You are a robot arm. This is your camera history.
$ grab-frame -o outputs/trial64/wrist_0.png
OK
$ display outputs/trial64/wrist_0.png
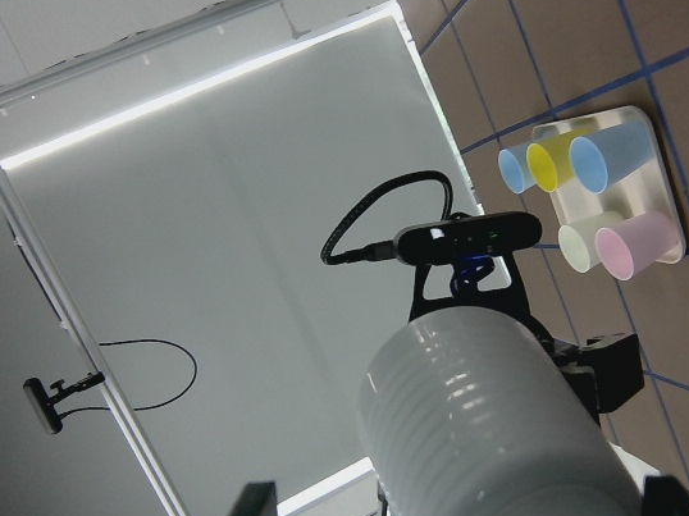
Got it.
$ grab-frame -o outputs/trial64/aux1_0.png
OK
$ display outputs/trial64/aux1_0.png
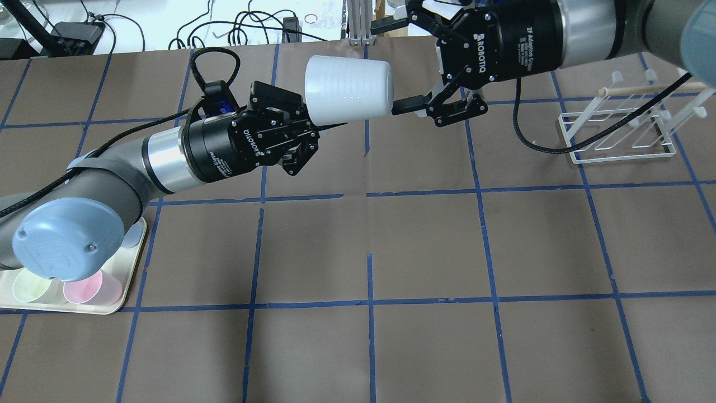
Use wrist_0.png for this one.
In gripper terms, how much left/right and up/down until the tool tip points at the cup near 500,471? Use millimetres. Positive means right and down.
+10, -11
